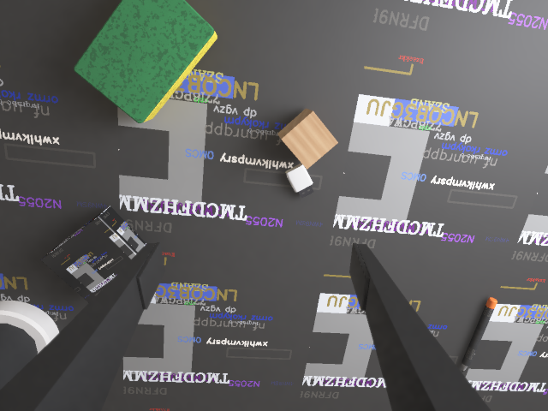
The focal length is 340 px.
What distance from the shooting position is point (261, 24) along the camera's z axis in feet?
0.980

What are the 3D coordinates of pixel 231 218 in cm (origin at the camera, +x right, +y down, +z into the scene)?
(-4.4, 1.4, 35.6)

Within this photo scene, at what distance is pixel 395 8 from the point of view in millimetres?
304

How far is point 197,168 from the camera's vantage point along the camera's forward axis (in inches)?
13.21

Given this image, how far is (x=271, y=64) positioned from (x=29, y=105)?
218mm

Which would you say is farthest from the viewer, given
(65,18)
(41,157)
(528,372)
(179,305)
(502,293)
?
(528,372)

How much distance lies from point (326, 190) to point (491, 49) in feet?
0.662

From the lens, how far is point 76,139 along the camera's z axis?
0.317 meters

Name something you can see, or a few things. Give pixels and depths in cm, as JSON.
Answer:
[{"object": "box", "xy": [94, 253], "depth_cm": 32.4}, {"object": "block", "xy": [307, 138], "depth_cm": 29.9}, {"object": "plug", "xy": [300, 180], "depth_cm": 33.8}, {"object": "pen", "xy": [479, 332], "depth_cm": 42.5}, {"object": "sponge", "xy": [145, 54], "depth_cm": 26.4}]

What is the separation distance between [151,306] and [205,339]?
7.4cm

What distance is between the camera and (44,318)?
0.369m

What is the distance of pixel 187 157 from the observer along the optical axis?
0.331m

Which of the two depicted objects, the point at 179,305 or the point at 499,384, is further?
the point at 499,384

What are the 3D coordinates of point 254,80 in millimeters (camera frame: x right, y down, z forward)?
(-18, -114, 313)

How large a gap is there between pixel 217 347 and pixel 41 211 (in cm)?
23.9

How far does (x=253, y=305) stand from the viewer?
1.291 ft

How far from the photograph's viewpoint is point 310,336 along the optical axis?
0.415 meters

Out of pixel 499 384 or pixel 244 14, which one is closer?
pixel 244 14
